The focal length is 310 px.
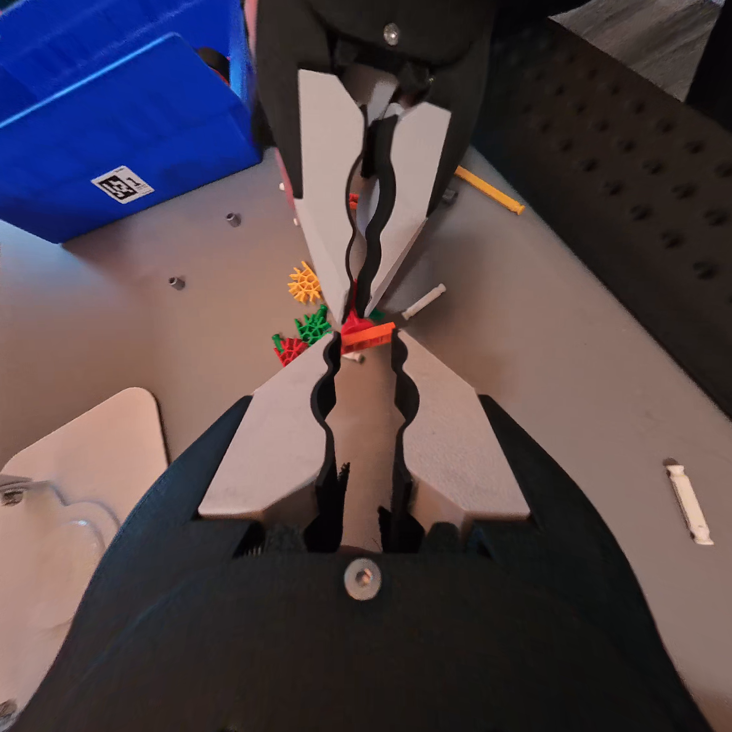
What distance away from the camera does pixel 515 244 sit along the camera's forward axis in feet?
0.67

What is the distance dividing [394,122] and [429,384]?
0.11 m

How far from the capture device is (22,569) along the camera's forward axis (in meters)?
0.22

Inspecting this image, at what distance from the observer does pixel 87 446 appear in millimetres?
245

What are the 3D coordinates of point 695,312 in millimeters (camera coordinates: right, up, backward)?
(161, 26, -150)

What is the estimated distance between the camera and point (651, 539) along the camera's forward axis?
14.3cm

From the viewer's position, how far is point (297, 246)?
254 millimetres

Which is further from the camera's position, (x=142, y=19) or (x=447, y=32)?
(x=142, y=19)

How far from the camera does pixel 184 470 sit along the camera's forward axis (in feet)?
0.23

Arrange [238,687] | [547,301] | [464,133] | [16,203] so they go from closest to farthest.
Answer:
[238,687] → [464,133] → [547,301] → [16,203]

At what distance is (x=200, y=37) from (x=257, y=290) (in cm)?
33.0

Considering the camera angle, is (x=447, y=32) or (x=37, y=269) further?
(x=37, y=269)

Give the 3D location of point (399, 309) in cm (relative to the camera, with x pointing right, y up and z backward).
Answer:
(2.3, 3.9, -21.2)

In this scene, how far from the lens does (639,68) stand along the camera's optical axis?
3.749 ft

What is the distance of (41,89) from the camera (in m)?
0.36

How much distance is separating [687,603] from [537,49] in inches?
13.50

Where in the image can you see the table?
[554,356]

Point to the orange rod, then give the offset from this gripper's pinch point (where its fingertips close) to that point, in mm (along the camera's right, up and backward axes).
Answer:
(368, 334), offset (1, 0, -2)

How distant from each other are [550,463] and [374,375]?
13.7 cm
